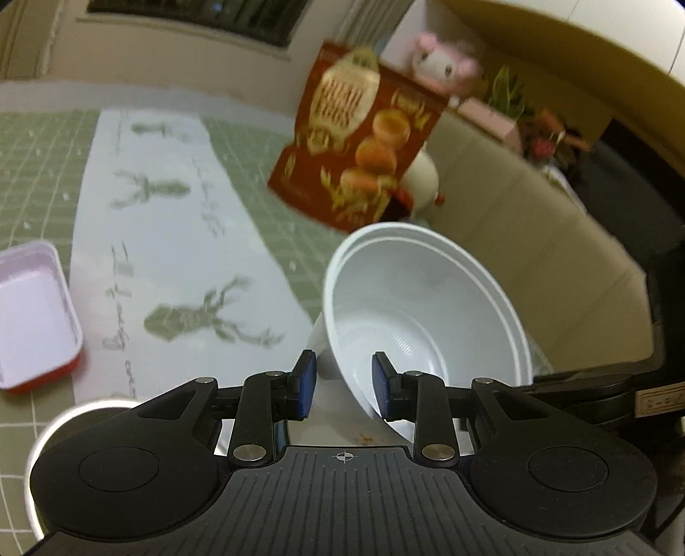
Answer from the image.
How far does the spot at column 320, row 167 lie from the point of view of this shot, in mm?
Around 592mm.
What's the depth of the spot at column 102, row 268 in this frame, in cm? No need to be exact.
Around 31cm.
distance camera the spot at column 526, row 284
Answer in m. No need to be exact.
Around 0.68m.
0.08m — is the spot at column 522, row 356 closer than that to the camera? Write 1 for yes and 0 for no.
0
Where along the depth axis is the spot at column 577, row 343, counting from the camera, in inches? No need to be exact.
Around 23in.
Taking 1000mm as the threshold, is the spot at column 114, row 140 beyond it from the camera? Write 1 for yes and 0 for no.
0
